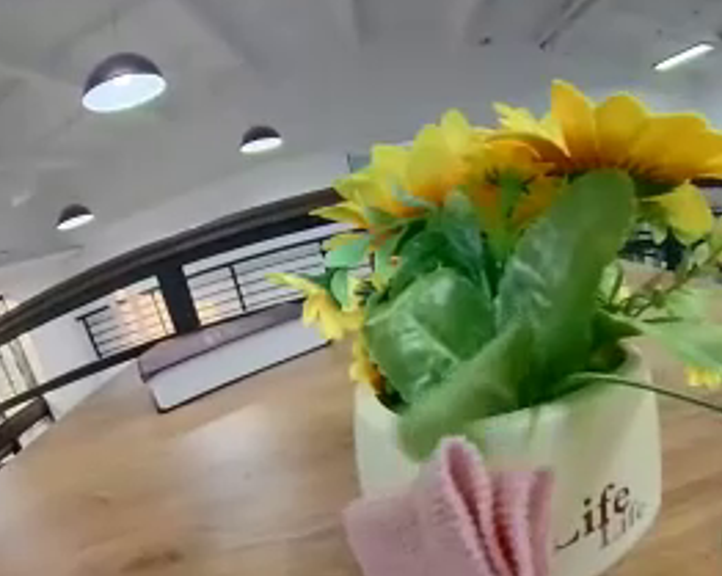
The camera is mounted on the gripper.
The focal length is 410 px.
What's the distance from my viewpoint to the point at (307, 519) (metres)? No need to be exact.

0.20 metres

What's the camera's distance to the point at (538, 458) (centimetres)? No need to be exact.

10 centimetres

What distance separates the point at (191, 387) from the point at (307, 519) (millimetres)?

307 millimetres

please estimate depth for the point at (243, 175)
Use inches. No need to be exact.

238 inches

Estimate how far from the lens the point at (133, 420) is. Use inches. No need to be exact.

18 inches

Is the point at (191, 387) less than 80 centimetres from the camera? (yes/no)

Yes

